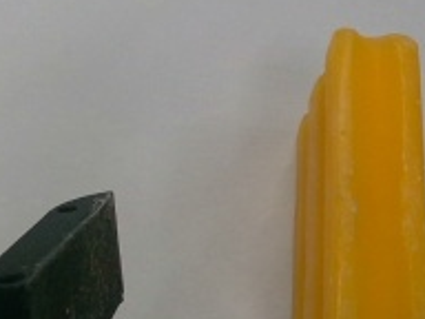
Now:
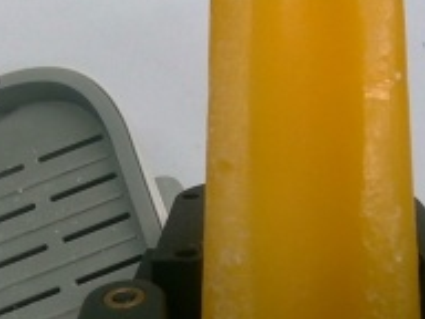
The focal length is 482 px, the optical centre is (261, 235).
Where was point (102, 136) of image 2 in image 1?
out of view
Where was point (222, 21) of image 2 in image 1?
moved
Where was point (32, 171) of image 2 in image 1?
out of view
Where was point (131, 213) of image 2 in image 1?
out of view
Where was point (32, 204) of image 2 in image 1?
out of view
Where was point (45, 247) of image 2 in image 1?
out of view
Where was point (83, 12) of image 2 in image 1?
out of view
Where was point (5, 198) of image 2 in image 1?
out of view
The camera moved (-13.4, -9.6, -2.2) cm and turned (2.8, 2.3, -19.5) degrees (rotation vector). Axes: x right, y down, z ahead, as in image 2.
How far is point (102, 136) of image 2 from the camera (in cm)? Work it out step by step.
Match in image 1: out of view, so can't triangulate
Depth by eye ≈ 17.7 cm
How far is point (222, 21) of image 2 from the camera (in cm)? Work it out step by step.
Match in image 1: it moved, so can't triangulate
Depth by eye ≈ 8.1 cm
